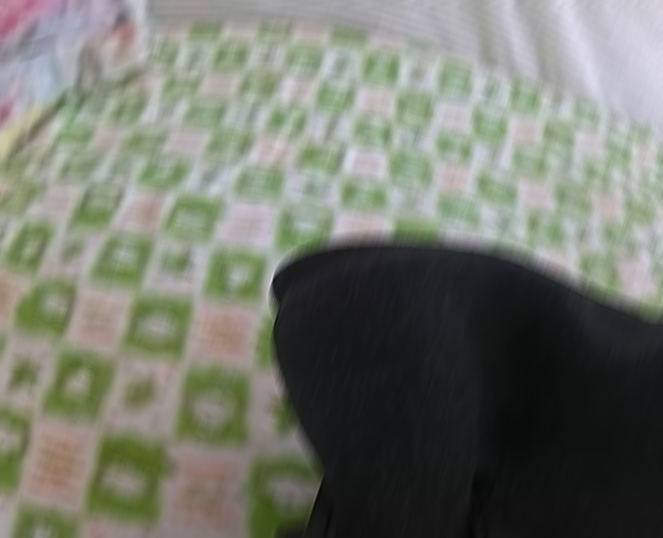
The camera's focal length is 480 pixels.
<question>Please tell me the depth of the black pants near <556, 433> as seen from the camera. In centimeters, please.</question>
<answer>12.5 centimetres.</answer>
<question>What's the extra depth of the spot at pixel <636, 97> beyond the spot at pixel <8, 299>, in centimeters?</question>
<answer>25.2 centimetres.</answer>
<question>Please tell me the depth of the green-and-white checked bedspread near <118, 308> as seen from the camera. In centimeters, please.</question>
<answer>27.9 centimetres.</answer>
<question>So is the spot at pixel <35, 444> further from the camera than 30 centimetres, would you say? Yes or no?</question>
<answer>No.</answer>
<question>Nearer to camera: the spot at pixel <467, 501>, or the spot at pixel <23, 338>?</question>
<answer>The spot at pixel <467, 501>.</answer>
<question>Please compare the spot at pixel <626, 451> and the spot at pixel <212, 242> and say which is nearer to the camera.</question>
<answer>The spot at pixel <626, 451>.</answer>
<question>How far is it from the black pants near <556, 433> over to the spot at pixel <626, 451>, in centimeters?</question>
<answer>2.4 centimetres.</answer>
